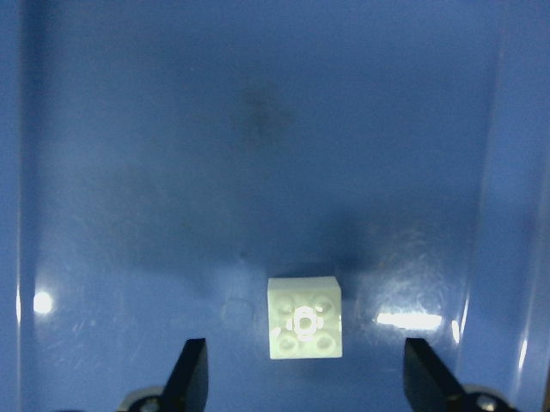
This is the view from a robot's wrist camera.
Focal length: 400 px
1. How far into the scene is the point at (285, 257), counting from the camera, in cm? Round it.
22 cm
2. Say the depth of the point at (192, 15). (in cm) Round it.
20 cm
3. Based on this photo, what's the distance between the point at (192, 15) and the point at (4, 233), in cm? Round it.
14 cm
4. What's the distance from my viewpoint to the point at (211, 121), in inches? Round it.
8 in
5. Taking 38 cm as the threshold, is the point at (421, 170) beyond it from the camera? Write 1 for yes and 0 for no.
0
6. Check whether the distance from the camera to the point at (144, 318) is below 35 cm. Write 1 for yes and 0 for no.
1
